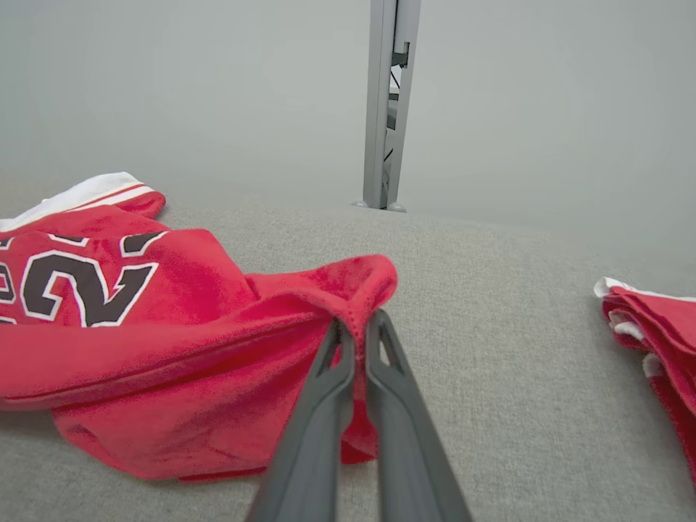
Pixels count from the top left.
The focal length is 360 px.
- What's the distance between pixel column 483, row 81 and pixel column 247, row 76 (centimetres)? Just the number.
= 38.0
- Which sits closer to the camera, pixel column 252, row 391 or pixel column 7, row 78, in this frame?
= pixel column 252, row 391
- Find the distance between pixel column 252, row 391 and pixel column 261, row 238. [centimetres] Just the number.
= 20.7
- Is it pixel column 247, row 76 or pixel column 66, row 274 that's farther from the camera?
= pixel column 247, row 76
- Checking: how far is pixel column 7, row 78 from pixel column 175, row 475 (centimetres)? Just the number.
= 91.8
